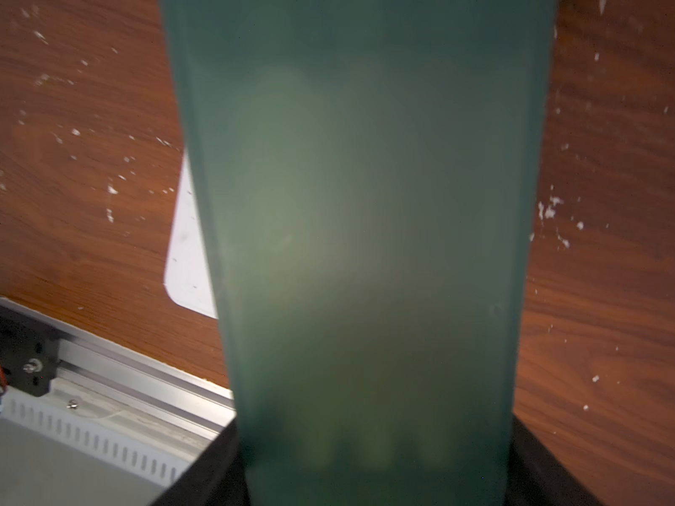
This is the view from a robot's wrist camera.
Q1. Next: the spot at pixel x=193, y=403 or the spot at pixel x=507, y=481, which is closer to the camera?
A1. spot at pixel x=507, y=481

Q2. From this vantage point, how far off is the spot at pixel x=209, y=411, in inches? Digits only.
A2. 11.1

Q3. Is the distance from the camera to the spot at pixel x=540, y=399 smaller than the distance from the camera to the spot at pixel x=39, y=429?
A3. Yes

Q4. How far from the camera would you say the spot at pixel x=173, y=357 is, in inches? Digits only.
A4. 11.1

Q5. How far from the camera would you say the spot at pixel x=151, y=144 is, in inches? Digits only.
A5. 10.2

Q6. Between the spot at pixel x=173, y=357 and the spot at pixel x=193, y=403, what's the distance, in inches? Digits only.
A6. 1.8

